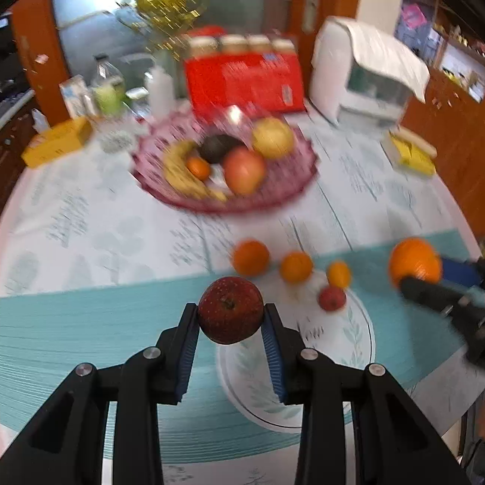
In the camera image, is it false that the white appliance near [344, 86] isn't on the red apple near [231, 307]'s right? yes
Suppose the red apple near [231, 307] and the white appliance near [344, 86] swapped positions. From the camera's view, which side of the red apple near [231, 307] would the white appliance near [344, 86] sit on, right or left? left
